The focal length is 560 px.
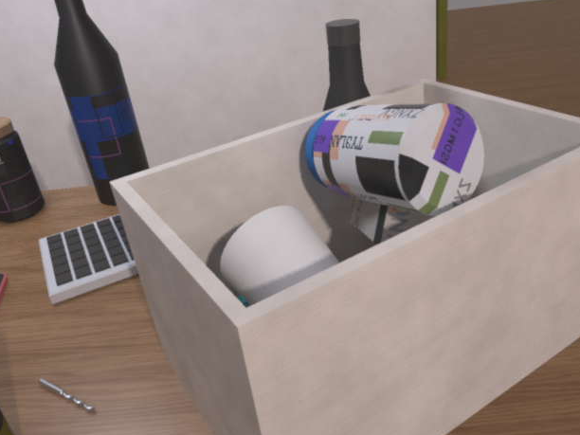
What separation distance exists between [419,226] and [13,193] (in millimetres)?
603

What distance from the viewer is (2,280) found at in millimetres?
610

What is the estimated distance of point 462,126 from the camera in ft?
1.137

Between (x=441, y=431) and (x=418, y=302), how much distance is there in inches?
4.82

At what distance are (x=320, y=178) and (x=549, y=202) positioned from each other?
16.7cm

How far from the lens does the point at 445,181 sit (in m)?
0.348

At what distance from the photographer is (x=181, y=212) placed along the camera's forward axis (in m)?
0.426

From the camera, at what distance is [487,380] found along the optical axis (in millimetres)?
383

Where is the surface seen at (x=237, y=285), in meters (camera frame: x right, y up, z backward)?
(-0.035, -0.046, -0.375)

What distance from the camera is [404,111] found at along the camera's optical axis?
0.354 m

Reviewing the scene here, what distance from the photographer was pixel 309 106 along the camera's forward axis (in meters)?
1.078

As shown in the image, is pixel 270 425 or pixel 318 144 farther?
pixel 318 144

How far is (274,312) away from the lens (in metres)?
0.252

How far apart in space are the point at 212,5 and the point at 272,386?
2.832ft

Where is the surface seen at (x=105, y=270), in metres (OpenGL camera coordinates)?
(-0.192, -0.055, -0.591)
